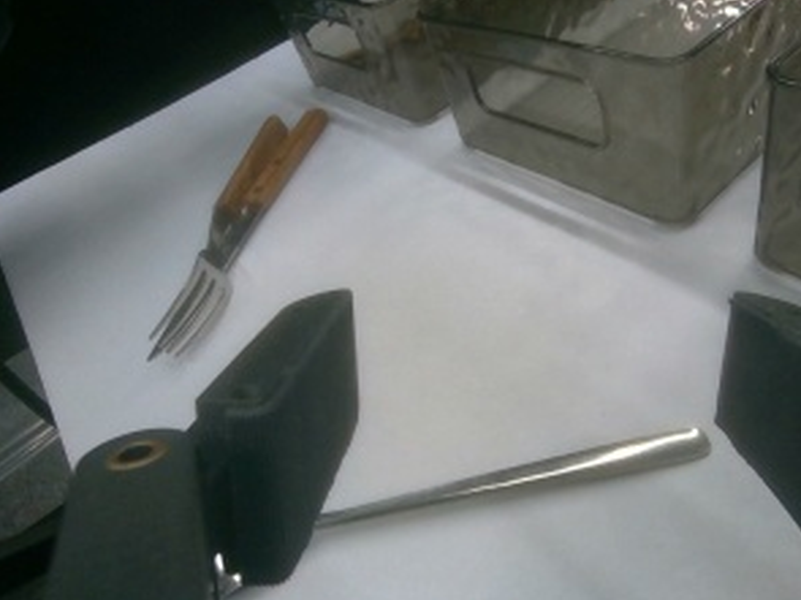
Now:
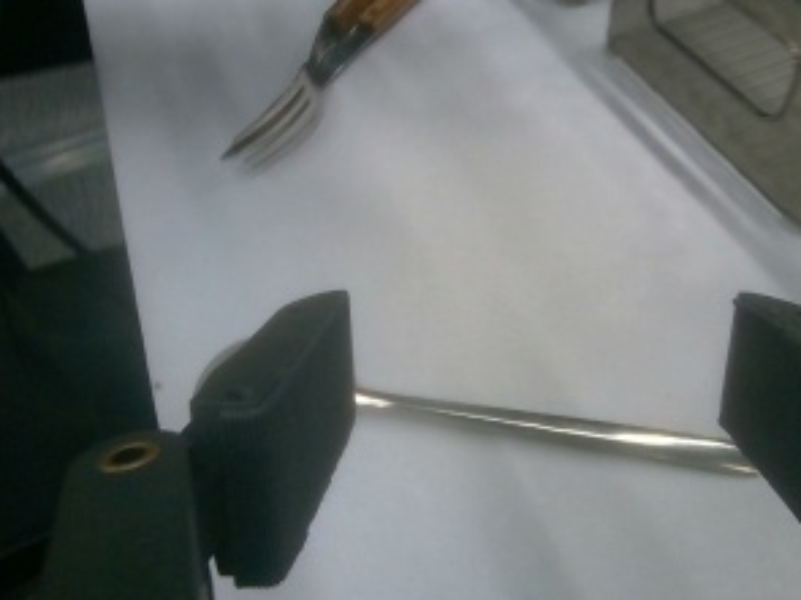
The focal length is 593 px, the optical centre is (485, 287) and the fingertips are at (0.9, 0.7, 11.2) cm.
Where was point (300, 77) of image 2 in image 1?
[200, 262]
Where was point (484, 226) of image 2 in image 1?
[397, 329]
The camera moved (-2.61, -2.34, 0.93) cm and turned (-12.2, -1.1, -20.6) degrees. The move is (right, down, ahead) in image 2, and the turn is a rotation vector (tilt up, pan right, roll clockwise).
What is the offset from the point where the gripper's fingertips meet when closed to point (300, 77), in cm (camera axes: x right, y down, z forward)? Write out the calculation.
Match in image 1: (200, 262)
Lens distortion: small
Corrected for the turn = (200, 262) rotated by (12.2, 1.1, 20.6) degrees = (251, 33)
Shift in x = 251 - 300 = -49 px
Pixels from centre = 251 - 485 = -234 px
Depth = (focal length × move right - pixels from centre × move ahead) / shift = (593 × (-2.61) - (-234) × 0.93) / (-49) = (-1547.73 - (-217.62)) / (-49) = -1330.11 / (-49) = 27.1 cm
Right of the camera = (x - centre x) × depth / focal length = (300 - 485) × 27.1 / 593 = -8.5 cm
Down from the camera = (y - centre y) × depth / focal length = (77 - 287) × 27.1 / 593 = -9.6 cm
Offset = (right, down, depth) - fingertips = (-8.5, -9.6, 27.1) - (0.9, 0.7, 11.2) = (-9.4, -10.3, 15.9) cm
If I closed now, would that point be between the fingertips? no
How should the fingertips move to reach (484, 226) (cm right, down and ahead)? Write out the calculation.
Match in image 1: (397, 329)
Lens distortion: small
Corrected for the turn = (397, 329) rotated by (12.2, 1.1, 20.6) degrees = (421, 173)
Shift in x = 421 - 484 = -63 px
Pixels from centre = 421 - 485 = -64 px
Depth = (focal length × move right - pixels from centre × move ahead) / shift = (593 × (-2.61) - (-64) × 0.93) / (-63) = (-1547.73 - (-59.52)) / (-63) = -1488.21 / (-63) = 23.6 cm
Right of the camera = (x - centre x) × depth / focal length = (484 - 485) × 23.6 / 593 = 0.0 cm
Down from the camera = (y - centre y) × depth / focal length = (226 - 287) × 23.6 / 593 = -2.4 cm
Offset = (right, down, depth) - fingertips = (0.0, -2.4, 23.6) - (0.9, 0.7, 11.2) = (-0.9, -3.1, 12.4) cm
If I closed now, would that point be between the fingertips? no
